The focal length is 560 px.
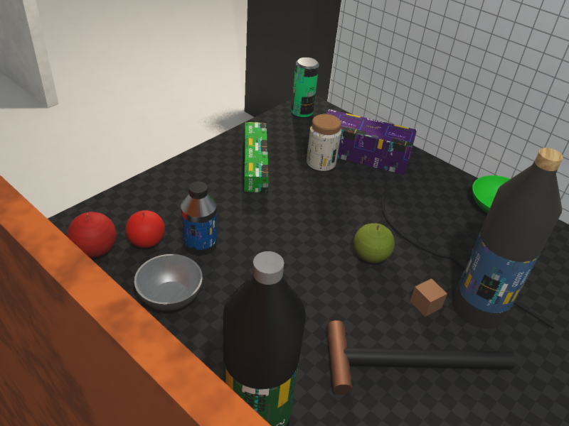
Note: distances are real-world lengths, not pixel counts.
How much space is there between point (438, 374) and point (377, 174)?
48.6 centimetres

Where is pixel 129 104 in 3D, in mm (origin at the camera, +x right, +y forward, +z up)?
(-735, 2655, 519)

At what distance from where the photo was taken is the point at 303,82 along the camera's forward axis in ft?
4.173

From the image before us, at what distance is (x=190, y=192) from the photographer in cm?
90.5

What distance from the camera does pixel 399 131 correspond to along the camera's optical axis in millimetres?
1188

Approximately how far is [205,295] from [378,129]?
1.748 ft

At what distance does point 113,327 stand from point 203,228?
0.680 metres

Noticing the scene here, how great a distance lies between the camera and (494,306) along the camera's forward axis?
86.1cm

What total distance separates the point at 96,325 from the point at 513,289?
0.721 metres

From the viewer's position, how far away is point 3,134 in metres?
2.396

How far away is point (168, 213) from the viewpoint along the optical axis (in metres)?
1.049

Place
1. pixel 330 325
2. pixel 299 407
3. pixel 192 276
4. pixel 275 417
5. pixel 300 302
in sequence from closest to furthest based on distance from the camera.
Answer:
pixel 300 302 < pixel 275 417 < pixel 299 407 < pixel 330 325 < pixel 192 276

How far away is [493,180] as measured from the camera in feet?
3.793

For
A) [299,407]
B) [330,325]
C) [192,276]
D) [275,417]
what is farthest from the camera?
[192,276]

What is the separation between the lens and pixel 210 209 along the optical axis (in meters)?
0.921

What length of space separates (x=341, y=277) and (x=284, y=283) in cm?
40.9

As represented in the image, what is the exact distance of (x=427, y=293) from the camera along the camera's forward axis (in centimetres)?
89.5

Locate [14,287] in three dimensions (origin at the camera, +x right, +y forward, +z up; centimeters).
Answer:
(-17.0, 35.2, -4.7)

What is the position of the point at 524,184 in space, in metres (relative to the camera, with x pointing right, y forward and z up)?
(0.320, 0.745, 0.038)

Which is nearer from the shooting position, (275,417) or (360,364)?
(275,417)

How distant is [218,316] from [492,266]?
0.420m

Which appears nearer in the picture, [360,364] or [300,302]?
[300,302]

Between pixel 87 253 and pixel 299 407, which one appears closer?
pixel 299 407
